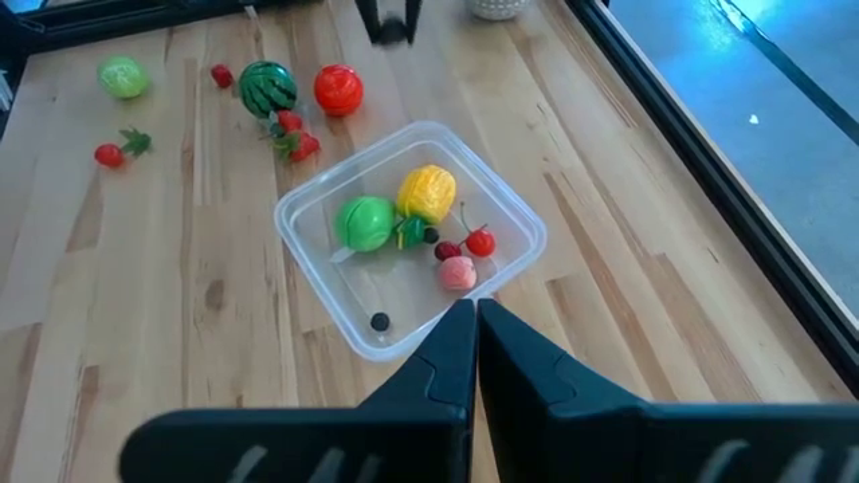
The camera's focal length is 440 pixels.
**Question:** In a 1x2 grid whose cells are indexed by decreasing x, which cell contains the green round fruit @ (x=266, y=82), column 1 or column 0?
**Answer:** Column 1.

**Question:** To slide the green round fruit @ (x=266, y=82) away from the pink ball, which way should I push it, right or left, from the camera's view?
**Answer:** Left.

